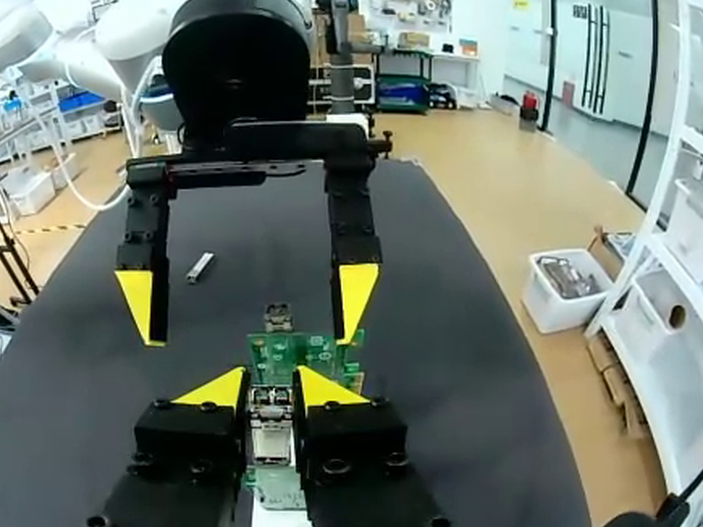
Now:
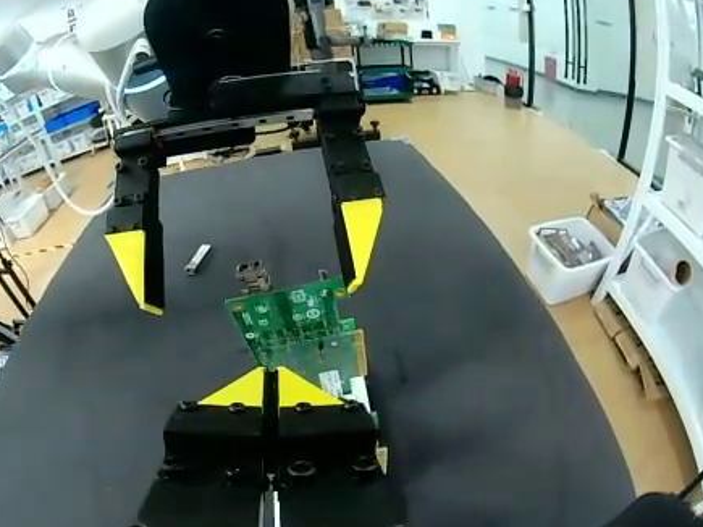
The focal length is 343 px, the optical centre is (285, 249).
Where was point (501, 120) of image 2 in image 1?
[514, 142]
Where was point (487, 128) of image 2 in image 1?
[499, 149]
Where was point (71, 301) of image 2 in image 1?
[72, 296]
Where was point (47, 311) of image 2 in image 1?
[48, 303]
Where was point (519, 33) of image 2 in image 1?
[540, 55]
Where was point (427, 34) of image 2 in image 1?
[448, 48]
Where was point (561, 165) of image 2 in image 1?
[569, 193]
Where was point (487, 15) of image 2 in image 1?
[509, 35]
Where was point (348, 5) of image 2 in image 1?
[372, 12]
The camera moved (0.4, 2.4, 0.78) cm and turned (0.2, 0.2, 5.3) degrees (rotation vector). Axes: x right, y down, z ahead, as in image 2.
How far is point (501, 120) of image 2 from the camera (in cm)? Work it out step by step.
Match in image 1: (514, 142)
Lens distortion: too large to triangulate
Depth by eye ≈ 274.5 cm
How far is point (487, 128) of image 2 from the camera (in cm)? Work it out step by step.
Match in image 1: (499, 149)
Lens distortion: too large to triangulate
Depth by eye ≈ 258.8 cm
